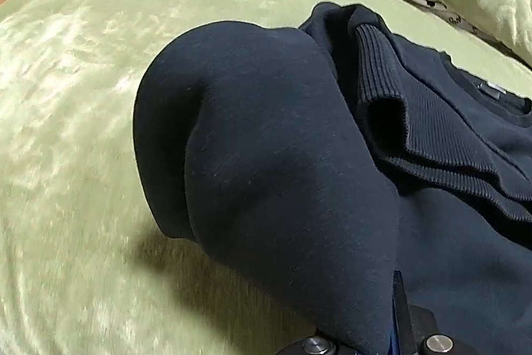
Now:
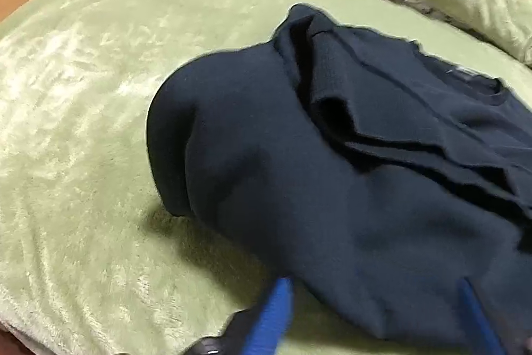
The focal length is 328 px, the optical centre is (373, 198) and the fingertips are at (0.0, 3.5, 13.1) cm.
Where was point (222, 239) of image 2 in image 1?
[227, 274]
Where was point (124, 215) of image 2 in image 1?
[107, 242]
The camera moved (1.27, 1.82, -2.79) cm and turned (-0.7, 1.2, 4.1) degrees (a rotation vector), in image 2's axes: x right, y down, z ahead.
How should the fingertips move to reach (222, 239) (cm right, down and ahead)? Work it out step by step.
Match in image 1: (227, 274)
Lens distortion: too large to triangulate
Depth by eye ~ 16.0 cm
Right of the camera ~ -8.0 cm
Down from the camera ~ 2.2 cm
Offset = (right, down, depth) - fingertips = (-8.0, 2.2, 16.0) - (0.0, 3.5, 13.1) = (-8.0, -1.3, 2.9) cm
Between the fingers? no
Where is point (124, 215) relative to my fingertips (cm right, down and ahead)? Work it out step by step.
Match in image 1: (107, 242)
Lens distortion: too large to triangulate
Depth by eye ~ 13.9 cm
Right of the camera ~ -13.5 cm
Down from the camera ~ 0.9 cm
Offset = (right, down, depth) - fingertips = (-13.5, 0.9, 13.9) - (0.0, 3.5, 13.1) = (-13.5, -2.6, 0.8) cm
Between the fingers? no
